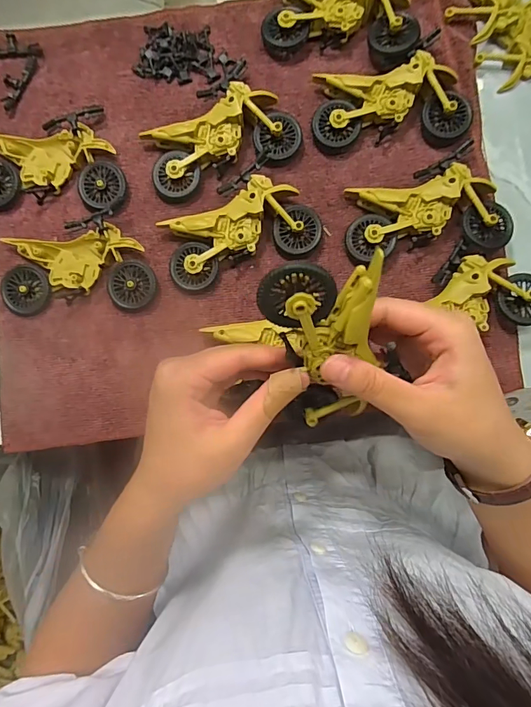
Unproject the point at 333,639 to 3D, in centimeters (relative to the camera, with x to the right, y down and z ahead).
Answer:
(3.4, 14.3, 19.9)

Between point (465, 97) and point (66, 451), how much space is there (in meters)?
0.51

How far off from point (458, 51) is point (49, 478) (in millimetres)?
535

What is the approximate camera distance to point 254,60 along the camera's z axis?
1.129ft

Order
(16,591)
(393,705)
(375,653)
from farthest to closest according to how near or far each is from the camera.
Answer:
(16,591) → (375,653) → (393,705)

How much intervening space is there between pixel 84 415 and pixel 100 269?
11.2cm

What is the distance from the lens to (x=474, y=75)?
1.130 ft

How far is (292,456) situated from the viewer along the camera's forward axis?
407 millimetres

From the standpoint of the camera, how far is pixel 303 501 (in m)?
0.34

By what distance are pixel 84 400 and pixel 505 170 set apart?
1.232 ft

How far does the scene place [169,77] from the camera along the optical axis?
338 millimetres

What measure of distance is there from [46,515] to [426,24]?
55.5 centimetres

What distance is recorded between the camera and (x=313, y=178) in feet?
1.09

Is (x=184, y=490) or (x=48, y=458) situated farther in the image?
(x=48, y=458)

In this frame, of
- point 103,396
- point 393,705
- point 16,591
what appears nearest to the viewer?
point 393,705

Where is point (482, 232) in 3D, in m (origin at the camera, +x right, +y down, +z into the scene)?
(0.160, -0.088, 0.317)

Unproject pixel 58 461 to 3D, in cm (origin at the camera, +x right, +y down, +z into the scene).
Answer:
(-22.9, 12.0, 44.0)

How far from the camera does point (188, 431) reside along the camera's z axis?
0.21 meters

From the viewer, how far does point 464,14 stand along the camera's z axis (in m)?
0.34

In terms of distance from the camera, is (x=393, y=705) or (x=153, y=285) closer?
(x=393, y=705)

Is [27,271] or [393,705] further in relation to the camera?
[27,271]

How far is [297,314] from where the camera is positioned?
196 mm

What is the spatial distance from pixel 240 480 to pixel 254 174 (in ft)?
0.86
